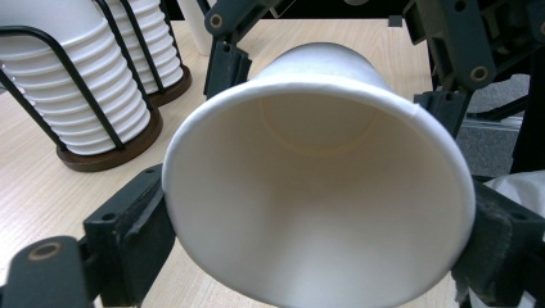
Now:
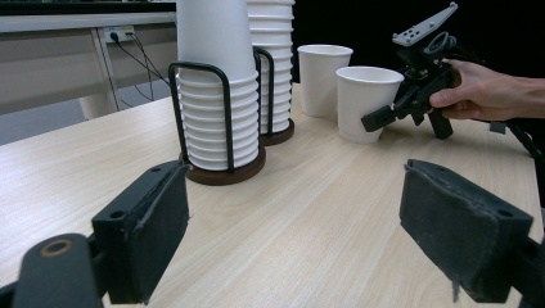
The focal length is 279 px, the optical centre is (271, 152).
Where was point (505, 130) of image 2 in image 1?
[402, 23]
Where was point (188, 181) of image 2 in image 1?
[76, 174]
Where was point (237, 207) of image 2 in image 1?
hidden
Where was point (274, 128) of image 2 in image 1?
[165, 83]
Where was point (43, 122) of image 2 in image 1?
out of view
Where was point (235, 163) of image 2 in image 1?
[122, 138]
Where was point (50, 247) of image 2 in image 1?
on the gripper
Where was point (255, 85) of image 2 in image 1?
[107, 38]
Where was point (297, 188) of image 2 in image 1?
hidden
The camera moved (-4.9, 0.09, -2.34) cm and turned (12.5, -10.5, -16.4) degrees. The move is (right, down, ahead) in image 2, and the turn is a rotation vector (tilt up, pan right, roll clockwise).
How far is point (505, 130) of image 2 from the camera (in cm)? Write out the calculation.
Match in image 1: (402, 23)
Lens distortion: small
Corrected for the turn = (402, 23) rotated by (-12.5, 10.5, 16.4) degrees = (485, 130)
Disparity in x = 485 − 505 = -20 px
Pixels from centre = 485 − 271 = 214 px
Depth = (focal length × move right − pixels from centre × move ahead) / disparity = (279 × (-4.9) − 214 × (-2.34)) / (-20) = (-1367.1 − (-500.76)) / (-20) = -866.34 / (-20) = 43.3 cm
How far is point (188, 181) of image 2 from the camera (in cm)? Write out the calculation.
Match in image 1: (76, 174)
Lens distortion: small
Corrected for the turn = (76, 174) rotated by (-12.5, 10.5, 16.4) degrees = (134, 186)
Disparity in x = 134 − 188 = -54 px
Pixels from centre = 134 − 271 = -137 px
Depth = (focal length × move right − pixels from centre × move ahead) / disparity = (279 × (-4.9) − (-137) × (-2.34)) / (-54) = (-1367.1 − 320.58) / (-54) = -1687.68 / (-54) = 31.3 cm
